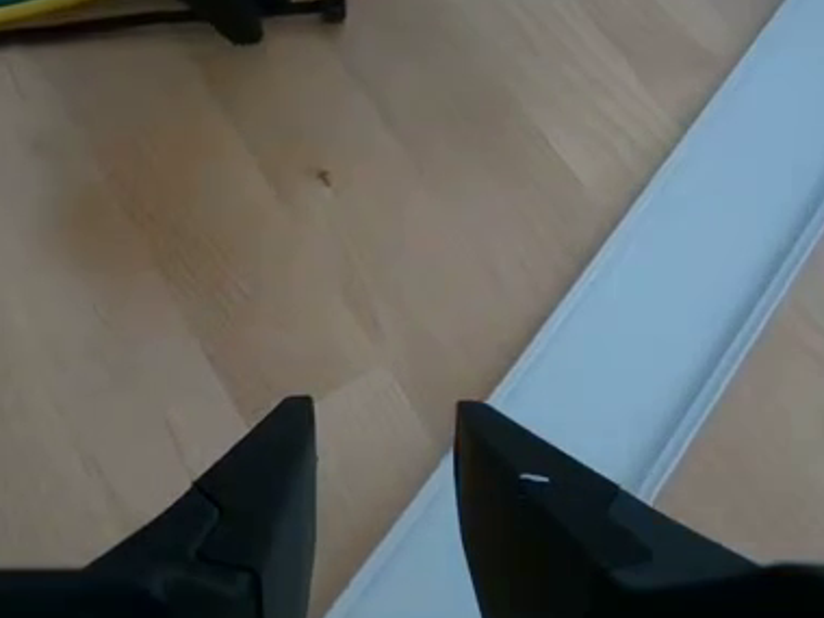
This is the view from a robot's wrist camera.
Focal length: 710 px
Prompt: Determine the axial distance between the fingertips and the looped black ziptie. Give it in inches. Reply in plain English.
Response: That'd be 6.5 inches.

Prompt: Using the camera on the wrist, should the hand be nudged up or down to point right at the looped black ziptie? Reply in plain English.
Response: Direction: up.

